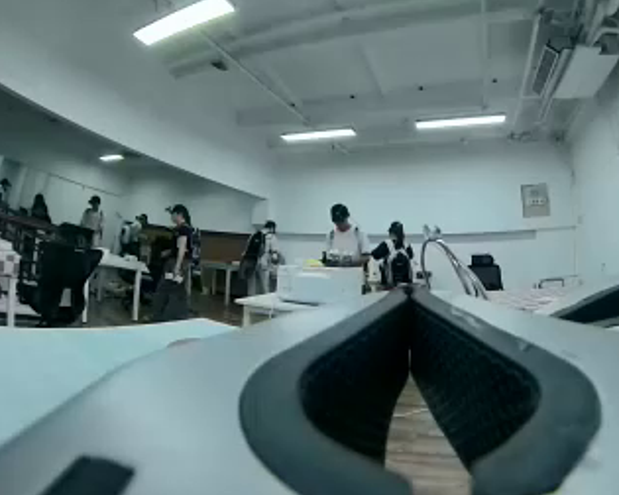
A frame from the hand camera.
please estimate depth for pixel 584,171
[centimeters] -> 298.1 centimeters.
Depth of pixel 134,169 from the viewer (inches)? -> I'd say 254.1 inches.
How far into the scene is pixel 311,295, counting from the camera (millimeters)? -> 2126 millimeters.
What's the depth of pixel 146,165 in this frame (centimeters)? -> Its depth is about 638.8 centimeters.
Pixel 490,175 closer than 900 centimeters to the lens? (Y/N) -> Y
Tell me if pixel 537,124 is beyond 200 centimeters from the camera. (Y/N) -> Y
